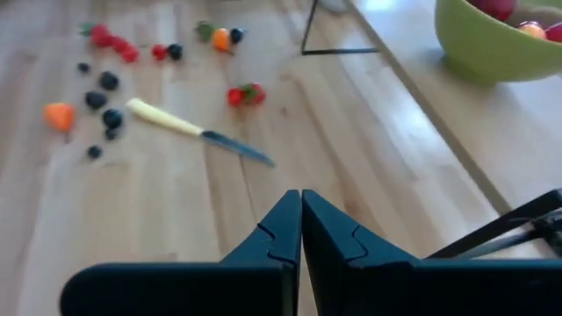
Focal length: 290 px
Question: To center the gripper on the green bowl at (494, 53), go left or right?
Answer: Right for the green bowl at (494, 53).

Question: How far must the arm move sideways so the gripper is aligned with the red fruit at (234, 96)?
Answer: I'd say 2.9 in to the left.

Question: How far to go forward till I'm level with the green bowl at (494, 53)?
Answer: The green bowl at (494, 53) is 6.1 in ahead.

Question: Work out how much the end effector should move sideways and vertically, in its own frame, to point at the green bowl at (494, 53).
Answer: Shift 6.7 in to the right and 2.1 in up.

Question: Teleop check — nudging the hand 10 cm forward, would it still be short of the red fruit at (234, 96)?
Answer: Yep

